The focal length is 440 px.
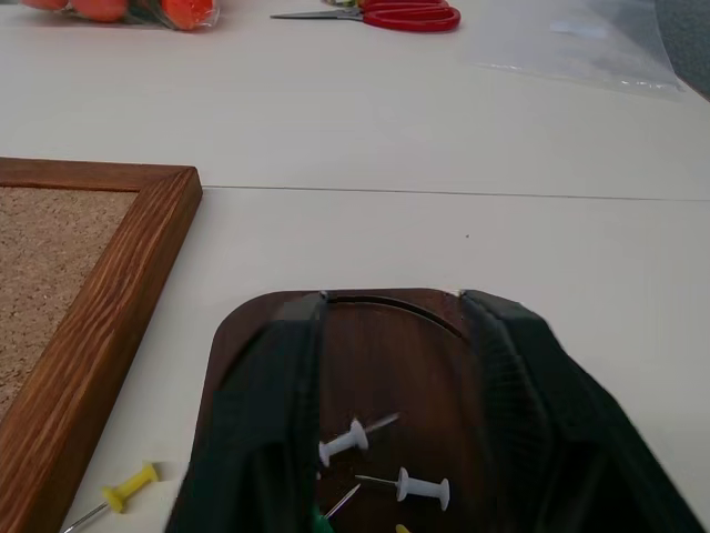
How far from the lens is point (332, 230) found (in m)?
0.198

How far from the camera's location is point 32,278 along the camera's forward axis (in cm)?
15.2

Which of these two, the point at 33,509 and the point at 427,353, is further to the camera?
the point at 427,353

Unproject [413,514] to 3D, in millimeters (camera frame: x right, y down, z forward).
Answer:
(17, 64, 111)

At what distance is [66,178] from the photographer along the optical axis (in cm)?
19.3

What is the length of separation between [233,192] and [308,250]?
54 millimetres

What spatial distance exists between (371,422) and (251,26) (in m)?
0.371

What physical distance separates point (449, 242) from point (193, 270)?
4.35 inches

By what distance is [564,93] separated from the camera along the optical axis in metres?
0.317

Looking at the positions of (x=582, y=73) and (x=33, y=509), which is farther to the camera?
(x=582, y=73)

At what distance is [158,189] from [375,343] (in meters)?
0.117

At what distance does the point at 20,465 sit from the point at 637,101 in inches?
15.67

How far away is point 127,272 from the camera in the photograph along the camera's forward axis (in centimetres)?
15.3

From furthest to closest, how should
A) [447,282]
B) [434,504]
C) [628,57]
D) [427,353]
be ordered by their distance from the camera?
[628,57] → [447,282] → [427,353] → [434,504]

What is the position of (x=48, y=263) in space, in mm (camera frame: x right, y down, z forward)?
(-108, -1, 158)

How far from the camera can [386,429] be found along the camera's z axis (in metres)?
0.125

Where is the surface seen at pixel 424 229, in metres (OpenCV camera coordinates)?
(0.036, -0.017, 0.202)

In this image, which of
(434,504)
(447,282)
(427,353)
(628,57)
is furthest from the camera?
(628,57)

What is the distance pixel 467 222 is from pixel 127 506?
0.171 meters

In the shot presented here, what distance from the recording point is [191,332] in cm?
15.4

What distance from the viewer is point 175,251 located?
0.589ft

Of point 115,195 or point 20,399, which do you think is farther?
point 115,195

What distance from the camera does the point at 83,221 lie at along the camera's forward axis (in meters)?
0.175
